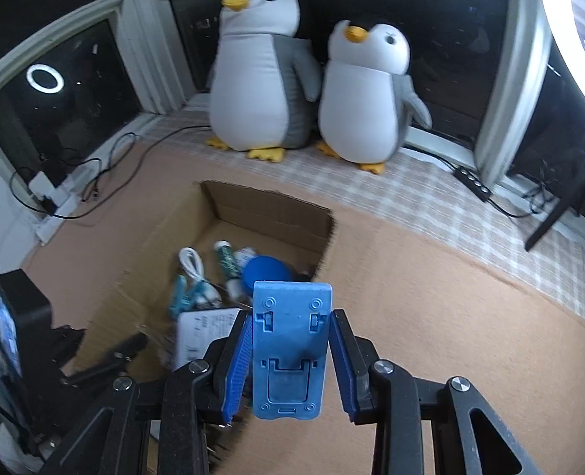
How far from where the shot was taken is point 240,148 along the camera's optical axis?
0.396 m

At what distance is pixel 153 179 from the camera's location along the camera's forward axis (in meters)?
0.402

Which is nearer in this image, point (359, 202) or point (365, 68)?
point (365, 68)

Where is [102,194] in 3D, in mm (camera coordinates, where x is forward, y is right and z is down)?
(407, -371, -88)

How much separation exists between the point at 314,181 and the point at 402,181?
4.96 inches

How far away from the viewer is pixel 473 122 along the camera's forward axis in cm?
30.8

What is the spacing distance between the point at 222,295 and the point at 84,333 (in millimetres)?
151

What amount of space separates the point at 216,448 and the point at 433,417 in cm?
19.7

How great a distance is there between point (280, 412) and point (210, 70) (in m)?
0.659

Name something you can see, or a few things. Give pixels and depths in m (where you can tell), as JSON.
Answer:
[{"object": "open cardboard box", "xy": [263, 215], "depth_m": 0.278}, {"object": "tripod leg", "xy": [554, 215]}, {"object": "flat blue plastic phone stand", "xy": [290, 350], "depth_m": 0.111}]

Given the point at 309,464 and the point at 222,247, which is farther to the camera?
the point at 222,247

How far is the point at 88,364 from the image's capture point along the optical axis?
175 millimetres

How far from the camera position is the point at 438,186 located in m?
0.325

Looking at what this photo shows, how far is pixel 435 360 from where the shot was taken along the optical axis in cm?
19.7

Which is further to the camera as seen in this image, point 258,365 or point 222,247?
point 222,247

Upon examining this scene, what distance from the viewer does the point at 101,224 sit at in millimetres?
357

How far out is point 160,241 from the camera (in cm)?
25.0

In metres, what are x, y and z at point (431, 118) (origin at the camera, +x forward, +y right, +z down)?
(0.351, 0.227, -0.198)
